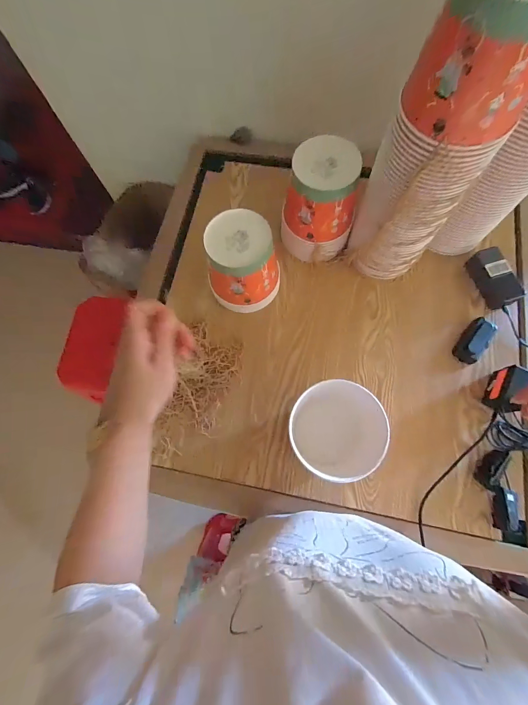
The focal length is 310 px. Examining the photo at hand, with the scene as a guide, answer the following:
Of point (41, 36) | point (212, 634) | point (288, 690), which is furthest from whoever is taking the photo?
point (41, 36)

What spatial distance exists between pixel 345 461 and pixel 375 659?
0.414 m

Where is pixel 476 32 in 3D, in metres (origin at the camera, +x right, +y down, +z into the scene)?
(0.219, -0.330, 0.316)

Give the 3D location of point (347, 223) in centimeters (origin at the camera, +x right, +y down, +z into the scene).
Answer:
(17.9, -27.6, 65.6)

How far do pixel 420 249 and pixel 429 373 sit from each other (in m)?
0.260

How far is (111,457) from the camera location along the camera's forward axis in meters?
0.304

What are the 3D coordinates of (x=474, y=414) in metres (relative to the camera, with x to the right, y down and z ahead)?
(0.428, 0.125, 0.623)

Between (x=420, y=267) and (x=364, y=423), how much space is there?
15.98 inches

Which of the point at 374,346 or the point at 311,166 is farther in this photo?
the point at 374,346

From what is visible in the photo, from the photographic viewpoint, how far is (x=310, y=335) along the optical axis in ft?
2.262

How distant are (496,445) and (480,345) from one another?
0.203 m

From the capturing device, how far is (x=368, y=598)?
25.1 centimetres

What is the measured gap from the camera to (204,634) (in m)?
0.248

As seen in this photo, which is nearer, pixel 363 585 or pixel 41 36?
pixel 363 585

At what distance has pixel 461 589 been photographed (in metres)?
0.257

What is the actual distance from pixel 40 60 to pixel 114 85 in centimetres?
23.6

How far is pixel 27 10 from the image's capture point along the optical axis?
2.568ft

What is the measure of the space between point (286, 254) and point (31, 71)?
34.81 inches

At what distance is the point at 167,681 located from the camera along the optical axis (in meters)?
0.218

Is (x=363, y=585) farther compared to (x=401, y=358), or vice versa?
(x=401, y=358)

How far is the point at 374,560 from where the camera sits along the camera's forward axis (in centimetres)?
29.4

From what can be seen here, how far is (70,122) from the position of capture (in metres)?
0.988

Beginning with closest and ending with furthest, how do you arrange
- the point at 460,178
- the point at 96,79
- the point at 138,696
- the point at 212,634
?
the point at 138,696
the point at 212,634
the point at 460,178
the point at 96,79
